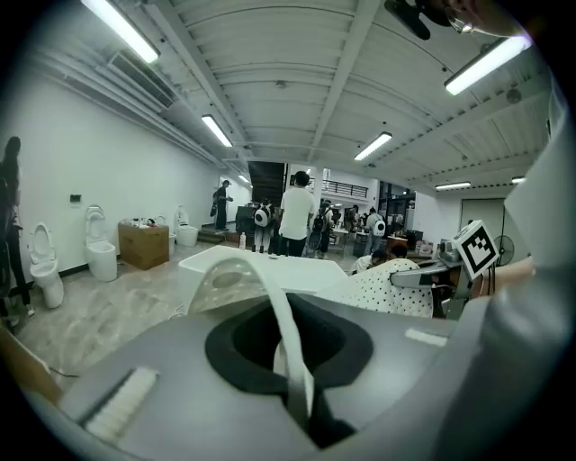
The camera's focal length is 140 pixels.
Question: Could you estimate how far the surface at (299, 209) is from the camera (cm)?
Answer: About 159 centimetres.

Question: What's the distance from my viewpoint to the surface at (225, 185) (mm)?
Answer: I'd estimate 3644 millimetres.

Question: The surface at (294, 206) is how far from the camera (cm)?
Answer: 160 centimetres.

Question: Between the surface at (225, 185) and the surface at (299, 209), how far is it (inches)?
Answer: Straight line: 117 inches.

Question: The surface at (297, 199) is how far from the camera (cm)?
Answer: I'd estimate 159 centimetres.

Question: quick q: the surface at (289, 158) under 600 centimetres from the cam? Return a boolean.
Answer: True

